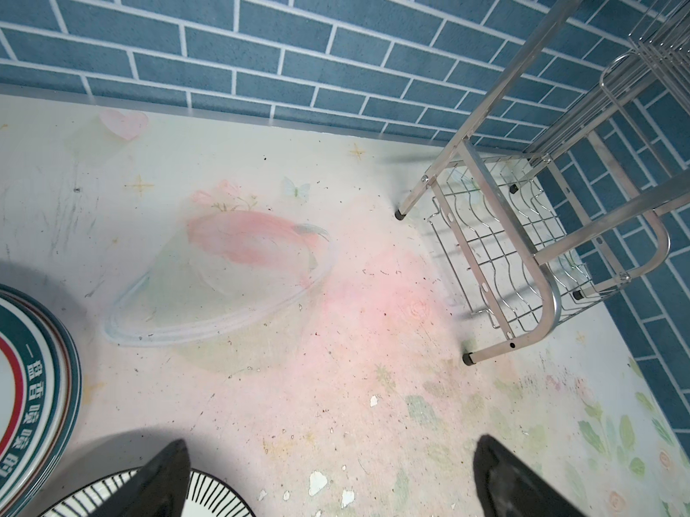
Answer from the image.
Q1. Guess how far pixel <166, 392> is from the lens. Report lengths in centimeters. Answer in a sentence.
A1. Pixel <166, 392> is at a depth of 26.1cm.

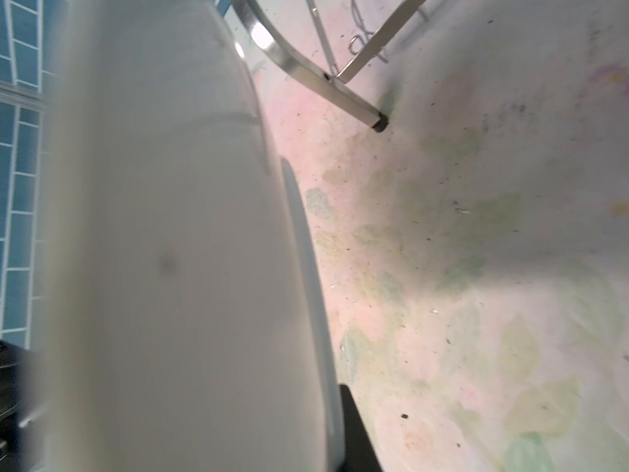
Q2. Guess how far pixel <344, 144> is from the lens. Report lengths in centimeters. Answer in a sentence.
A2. Pixel <344, 144> is at a depth of 29.6cm.

